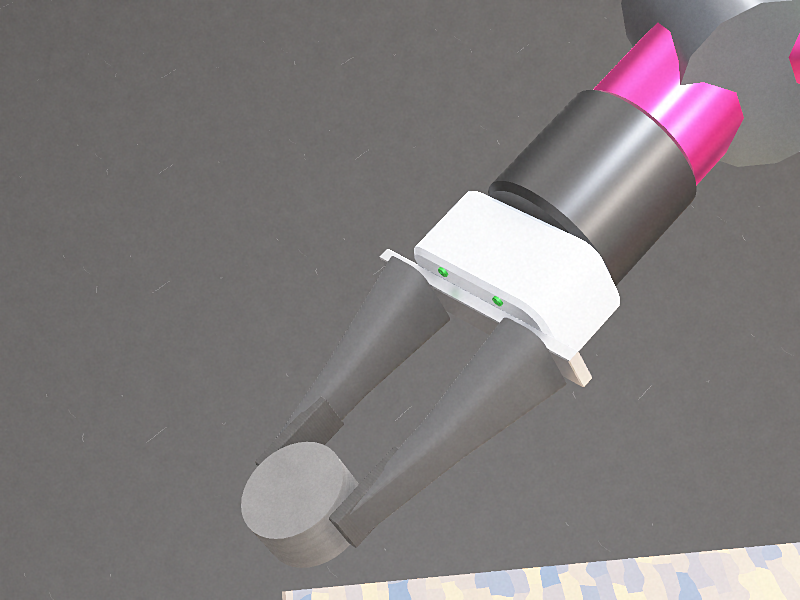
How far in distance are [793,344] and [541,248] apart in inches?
70.48

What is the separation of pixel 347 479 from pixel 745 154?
22.8 centimetres

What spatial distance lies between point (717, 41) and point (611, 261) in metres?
0.102

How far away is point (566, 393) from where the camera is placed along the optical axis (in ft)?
7.358

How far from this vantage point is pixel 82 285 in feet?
8.149

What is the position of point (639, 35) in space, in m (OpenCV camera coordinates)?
(0.109, -0.120, 0.689)

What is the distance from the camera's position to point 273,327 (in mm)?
2384

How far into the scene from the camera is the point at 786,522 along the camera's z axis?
2.025 m

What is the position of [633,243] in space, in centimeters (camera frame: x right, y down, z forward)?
(9.7, -2.3, 63.2)

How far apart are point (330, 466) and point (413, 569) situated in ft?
4.595

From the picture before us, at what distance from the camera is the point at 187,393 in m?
2.263

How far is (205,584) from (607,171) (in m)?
1.443

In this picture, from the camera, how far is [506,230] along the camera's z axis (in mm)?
632

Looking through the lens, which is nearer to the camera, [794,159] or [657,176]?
[657,176]

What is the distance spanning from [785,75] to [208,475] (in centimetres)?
157.6

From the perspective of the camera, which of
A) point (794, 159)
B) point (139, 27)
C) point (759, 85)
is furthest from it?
point (139, 27)

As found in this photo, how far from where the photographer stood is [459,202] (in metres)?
0.656

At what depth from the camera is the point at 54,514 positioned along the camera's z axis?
2.069 meters

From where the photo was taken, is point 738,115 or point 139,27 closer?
point 738,115

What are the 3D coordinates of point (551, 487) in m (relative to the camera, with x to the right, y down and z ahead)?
(0.208, 0.258, 2.088)

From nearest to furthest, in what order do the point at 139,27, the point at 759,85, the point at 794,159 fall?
the point at 759,85 → the point at 794,159 → the point at 139,27

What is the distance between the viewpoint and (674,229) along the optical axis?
2571mm

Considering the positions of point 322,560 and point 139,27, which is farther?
point 139,27
